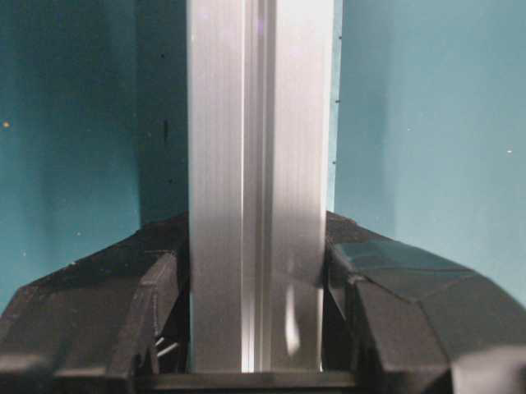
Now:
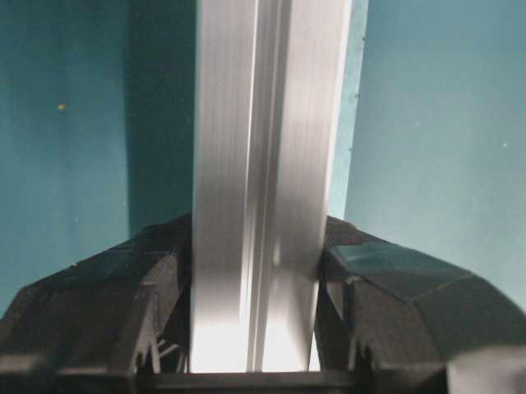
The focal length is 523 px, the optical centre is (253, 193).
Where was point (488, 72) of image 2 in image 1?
[484, 45]
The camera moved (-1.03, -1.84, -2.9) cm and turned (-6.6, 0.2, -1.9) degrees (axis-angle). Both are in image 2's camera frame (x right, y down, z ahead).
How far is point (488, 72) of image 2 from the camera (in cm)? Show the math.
In image 1: (484, 45)
Lens distortion: small
Without the rotation = (484, 45) rotated by (6.6, -0.2, 1.9) degrees = (497, -14)
Shift in y = -14 − 72 = -86 px
Pixels from centre = -14 − 193 = -207 px
Depth = (focal length × move down − pixels from centre × move ahead) ÷ shift = (523 × (-1.84) − (-207) × (-2.9)) ÷ (-86) = (-962.32 − 600.3) ÷ (-86) = -1562.62 ÷ (-86) = 18.2 cm
